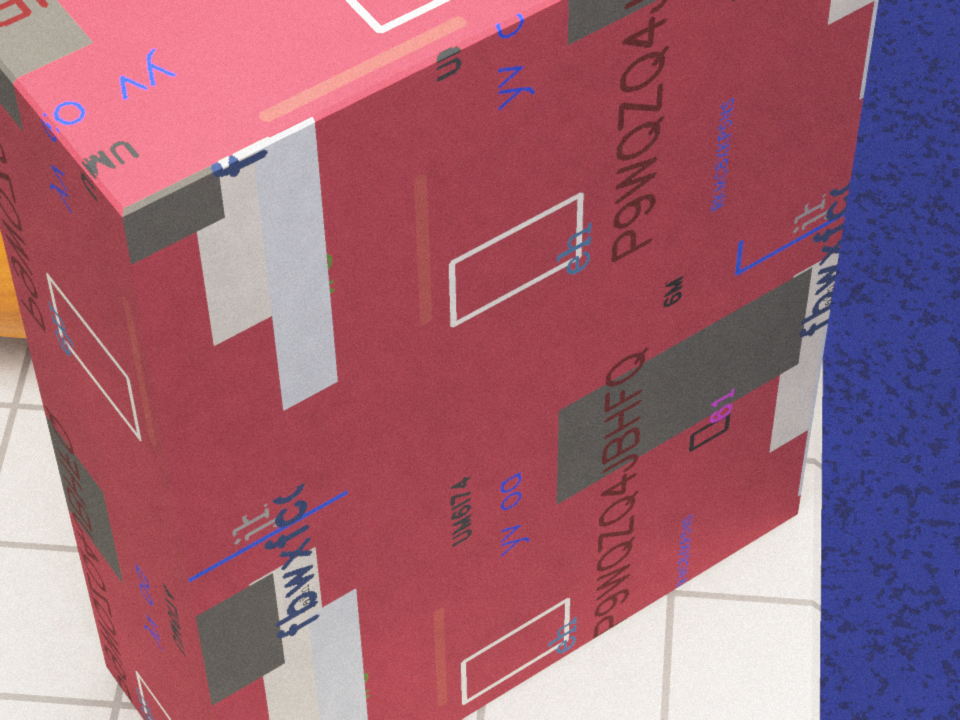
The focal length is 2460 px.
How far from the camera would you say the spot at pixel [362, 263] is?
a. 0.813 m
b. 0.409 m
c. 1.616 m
b
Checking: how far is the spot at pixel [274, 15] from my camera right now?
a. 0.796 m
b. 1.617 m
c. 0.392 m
c
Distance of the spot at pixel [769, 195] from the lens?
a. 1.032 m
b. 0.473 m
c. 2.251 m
b
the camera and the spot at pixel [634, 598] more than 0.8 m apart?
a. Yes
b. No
b
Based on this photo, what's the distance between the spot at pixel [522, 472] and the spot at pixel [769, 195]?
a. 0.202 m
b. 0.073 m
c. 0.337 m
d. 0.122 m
b
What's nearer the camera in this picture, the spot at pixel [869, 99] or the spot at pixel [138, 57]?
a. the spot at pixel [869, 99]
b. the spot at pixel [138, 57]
b
